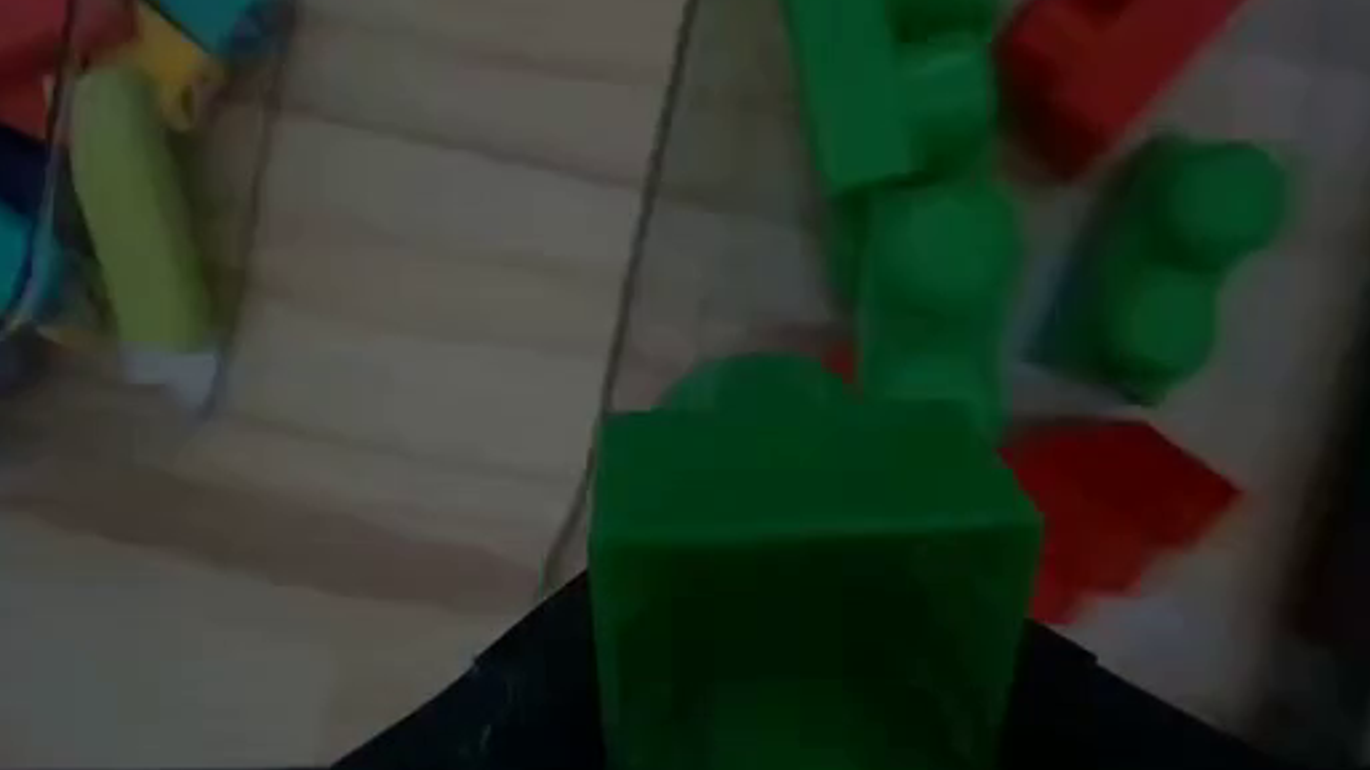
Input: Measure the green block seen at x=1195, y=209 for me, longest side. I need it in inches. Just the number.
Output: 2.4
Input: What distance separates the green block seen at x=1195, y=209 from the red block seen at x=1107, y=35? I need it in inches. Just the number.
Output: 1.8
